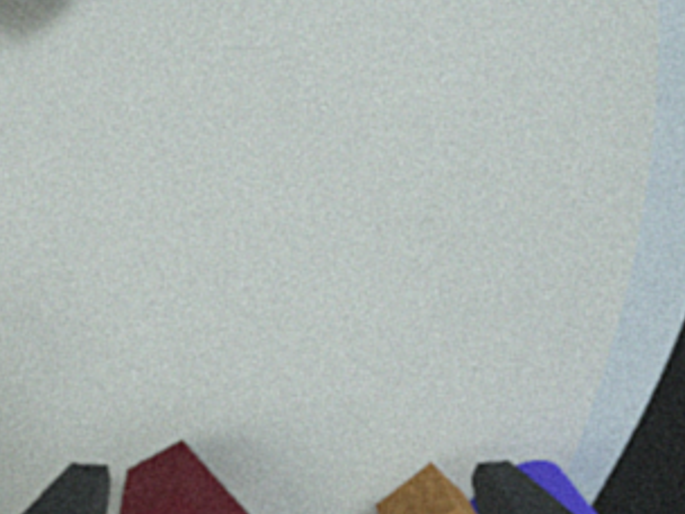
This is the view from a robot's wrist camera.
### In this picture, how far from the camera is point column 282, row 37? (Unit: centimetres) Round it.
around 15 cm

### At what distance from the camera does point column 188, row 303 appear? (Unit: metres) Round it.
around 0.17 m

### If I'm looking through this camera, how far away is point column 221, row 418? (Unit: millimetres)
around 187 mm

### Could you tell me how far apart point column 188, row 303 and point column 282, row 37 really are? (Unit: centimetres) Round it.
around 9 cm

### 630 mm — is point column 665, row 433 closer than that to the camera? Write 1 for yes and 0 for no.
0

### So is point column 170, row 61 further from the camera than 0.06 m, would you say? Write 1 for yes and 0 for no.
1

